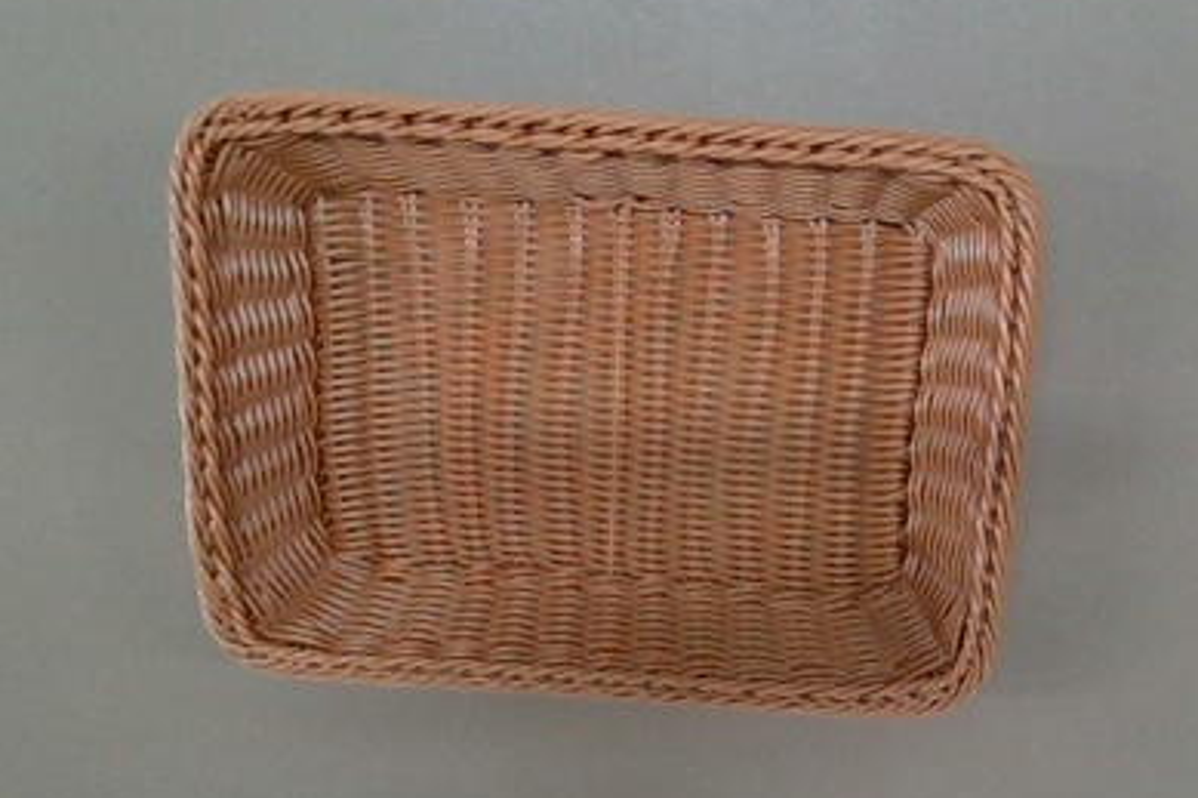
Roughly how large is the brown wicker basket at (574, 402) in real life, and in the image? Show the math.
Physical span ~ 34.3 cm
Edges: (184, 376), (1020, 432)
Span in the image = sqrt((1020 - 184)**2 + (432 - 376)**2) = 838 px
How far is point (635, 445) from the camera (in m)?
0.56
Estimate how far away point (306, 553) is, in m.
0.56
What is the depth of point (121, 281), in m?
0.54
